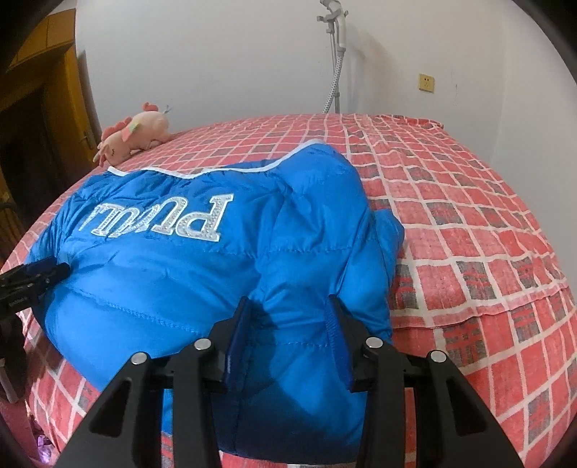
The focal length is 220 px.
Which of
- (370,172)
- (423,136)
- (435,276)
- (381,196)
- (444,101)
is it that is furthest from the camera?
(444,101)

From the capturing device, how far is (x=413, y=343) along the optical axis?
0.124 m

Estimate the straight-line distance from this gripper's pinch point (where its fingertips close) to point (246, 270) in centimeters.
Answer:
3.4

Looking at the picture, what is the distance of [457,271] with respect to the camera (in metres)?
0.157

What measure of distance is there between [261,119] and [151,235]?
2.219 ft

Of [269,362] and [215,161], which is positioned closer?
[269,362]

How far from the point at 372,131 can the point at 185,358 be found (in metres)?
0.573

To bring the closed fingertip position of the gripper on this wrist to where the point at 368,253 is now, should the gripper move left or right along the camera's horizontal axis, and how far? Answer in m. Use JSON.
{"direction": "right", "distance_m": 0.048}

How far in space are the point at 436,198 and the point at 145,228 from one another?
1.083 feet

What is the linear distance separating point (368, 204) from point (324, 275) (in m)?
0.068

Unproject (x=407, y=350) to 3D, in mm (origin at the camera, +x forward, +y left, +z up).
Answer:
(121, -81, -72)

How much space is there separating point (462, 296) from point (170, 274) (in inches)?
8.62

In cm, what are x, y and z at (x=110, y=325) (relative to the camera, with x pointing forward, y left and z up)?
(9.1, 10.3, -4.7)

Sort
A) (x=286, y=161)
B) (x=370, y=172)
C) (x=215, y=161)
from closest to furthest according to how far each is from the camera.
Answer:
(x=286, y=161)
(x=370, y=172)
(x=215, y=161)

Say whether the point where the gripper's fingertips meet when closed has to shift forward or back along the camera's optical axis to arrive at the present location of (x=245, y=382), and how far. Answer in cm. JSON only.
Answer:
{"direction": "back", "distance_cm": 4.3}

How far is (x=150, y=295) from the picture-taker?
4.26 inches

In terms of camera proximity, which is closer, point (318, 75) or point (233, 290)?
point (233, 290)

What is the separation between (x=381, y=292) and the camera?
0.113m

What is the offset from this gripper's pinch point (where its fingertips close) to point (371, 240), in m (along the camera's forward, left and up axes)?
(0.008, -0.053, 0.039)

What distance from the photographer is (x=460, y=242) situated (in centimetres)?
18.1

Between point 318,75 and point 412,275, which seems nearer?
point 412,275

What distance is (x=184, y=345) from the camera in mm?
92

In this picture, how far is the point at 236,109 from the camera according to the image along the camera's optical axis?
1.043 meters

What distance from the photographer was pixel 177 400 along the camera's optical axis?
0.046m

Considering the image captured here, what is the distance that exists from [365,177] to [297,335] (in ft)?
0.842

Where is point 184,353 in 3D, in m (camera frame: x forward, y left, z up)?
(0.066, 0.037, -0.039)

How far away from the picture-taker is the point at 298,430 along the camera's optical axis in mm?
71
